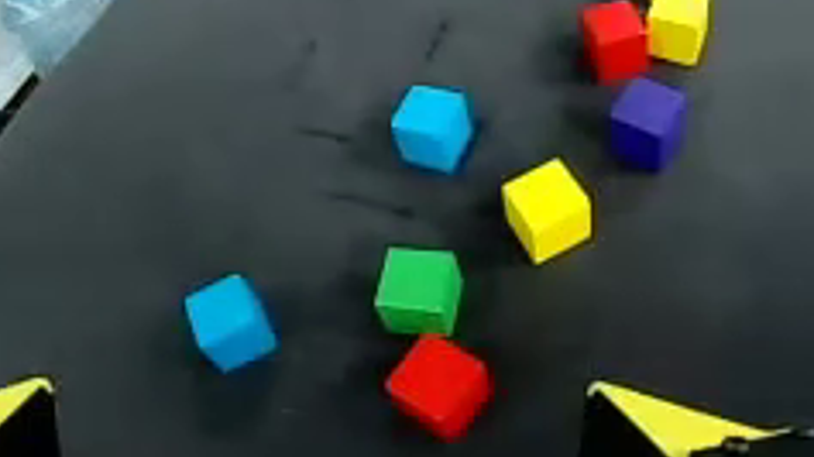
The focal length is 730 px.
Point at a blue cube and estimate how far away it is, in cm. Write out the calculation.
Location: (231, 328)
Edges: (209, 285), (248, 362)
Apparent span = √((248 - 209)² + (362 - 285)²) = 86 px
Real span ≈ 4.1 cm
Distance from the camera = focal length · real span / apparent span = 730 · 4.1 / 86 = 34.8 cm
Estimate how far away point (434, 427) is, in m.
0.271
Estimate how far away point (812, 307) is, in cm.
26.0
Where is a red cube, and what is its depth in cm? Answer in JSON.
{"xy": [437, 386], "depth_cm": 27.2}
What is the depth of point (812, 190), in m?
0.295
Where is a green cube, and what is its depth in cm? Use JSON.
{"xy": [424, 283], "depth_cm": 30.6}
